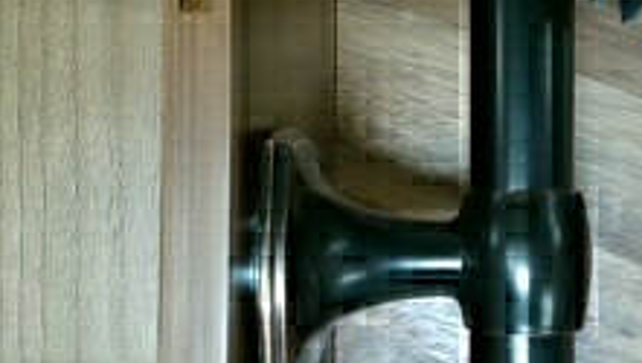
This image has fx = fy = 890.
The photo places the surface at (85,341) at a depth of 256 mm.
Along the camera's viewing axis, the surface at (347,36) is 248 mm out.
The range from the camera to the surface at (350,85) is 248 mm.
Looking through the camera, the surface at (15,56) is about 259 mm away.
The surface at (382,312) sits 247 mm from the camera.
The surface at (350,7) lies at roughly 248 mm from the camera.
